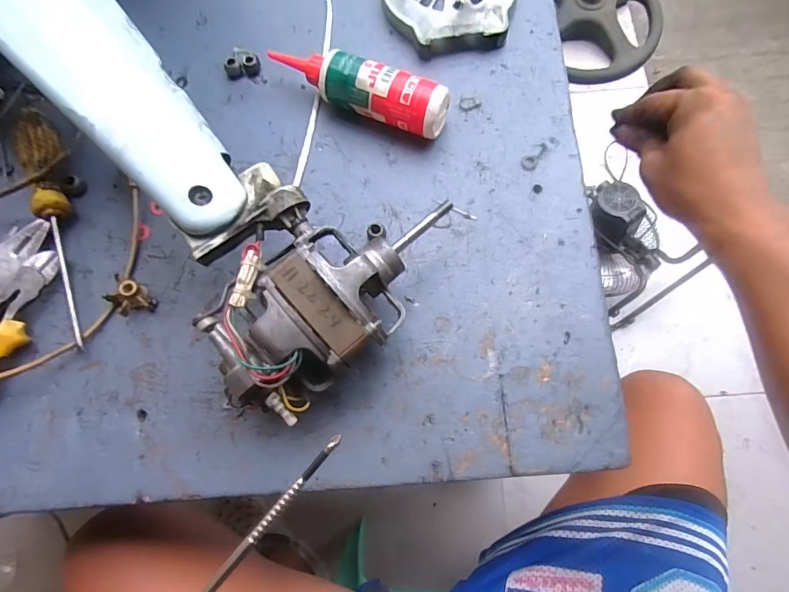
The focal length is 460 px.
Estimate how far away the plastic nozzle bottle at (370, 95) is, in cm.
38.5
